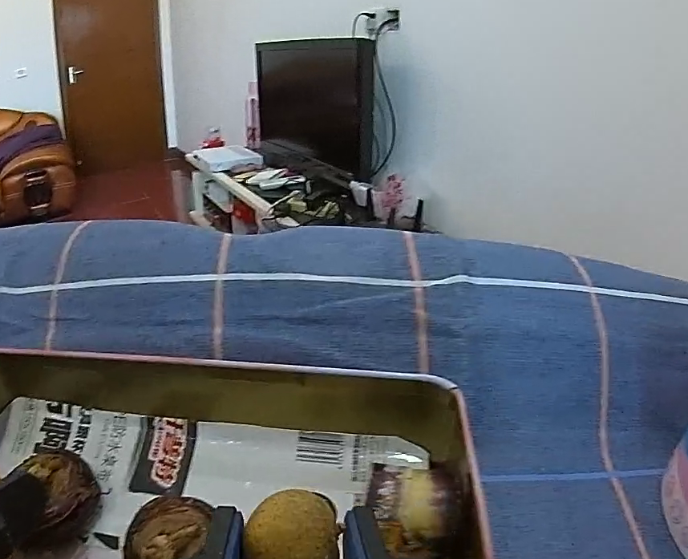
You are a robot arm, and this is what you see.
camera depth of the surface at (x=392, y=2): 137.9 centimeters
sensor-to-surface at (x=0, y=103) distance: 313.9 centimeters
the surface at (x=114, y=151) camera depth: 384.9 centimeters
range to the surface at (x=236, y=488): 17.1 centimeters
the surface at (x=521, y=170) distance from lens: 112.1 centimeters
